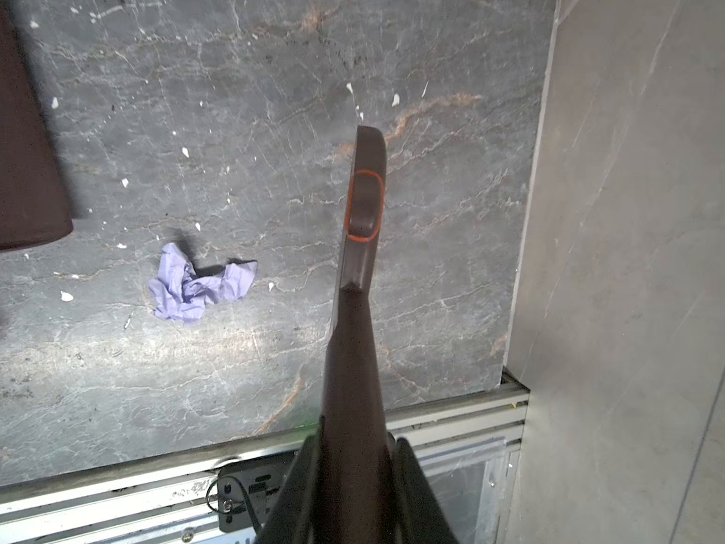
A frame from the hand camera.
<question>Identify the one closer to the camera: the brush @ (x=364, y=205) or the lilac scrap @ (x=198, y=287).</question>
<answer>The brush</answer>
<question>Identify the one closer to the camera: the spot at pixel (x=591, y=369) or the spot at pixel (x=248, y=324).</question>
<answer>The spot at pixel (x=248, y=324)</answer>
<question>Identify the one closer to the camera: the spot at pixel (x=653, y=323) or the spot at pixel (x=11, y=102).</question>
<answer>The spot at pixel (x=11, y=102)</answer>
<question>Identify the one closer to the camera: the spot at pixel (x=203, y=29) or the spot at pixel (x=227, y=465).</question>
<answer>The spot at pixel (x=203, y=29)</answer>
